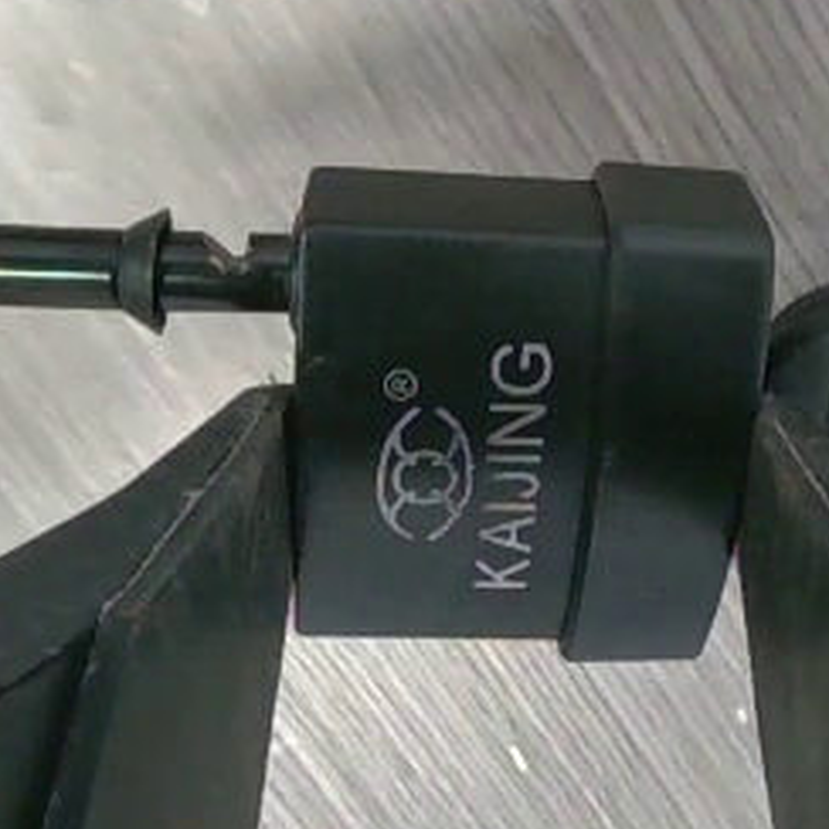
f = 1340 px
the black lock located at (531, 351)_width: 4.7 cm
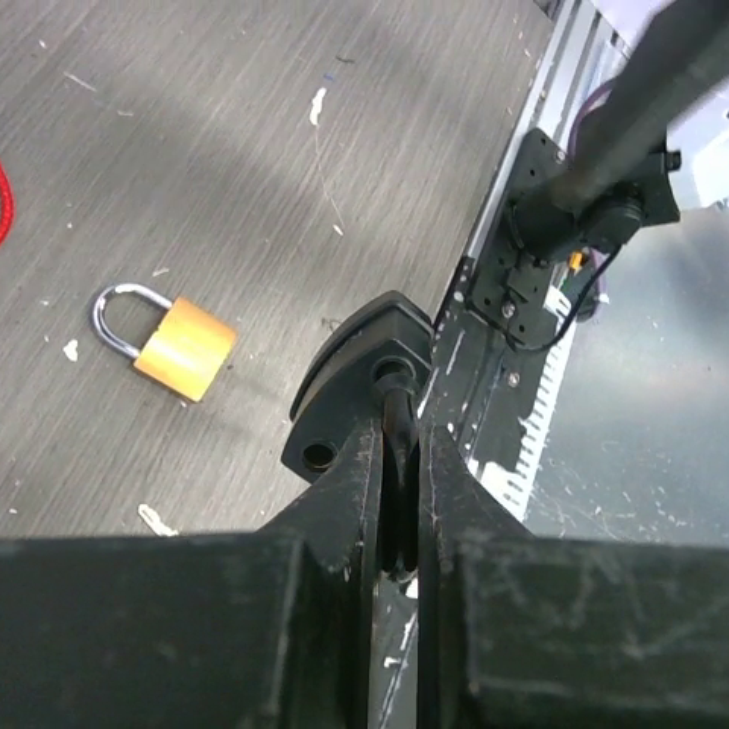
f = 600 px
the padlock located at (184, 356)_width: 4.3 cm
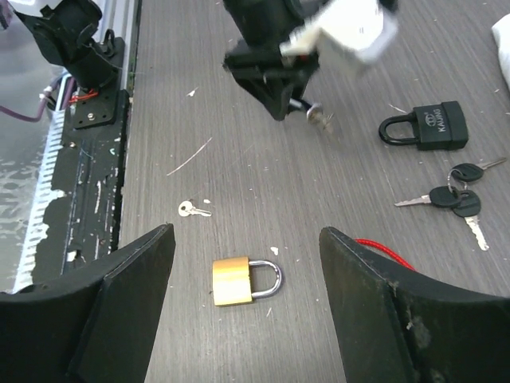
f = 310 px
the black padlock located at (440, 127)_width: 5.2 cm
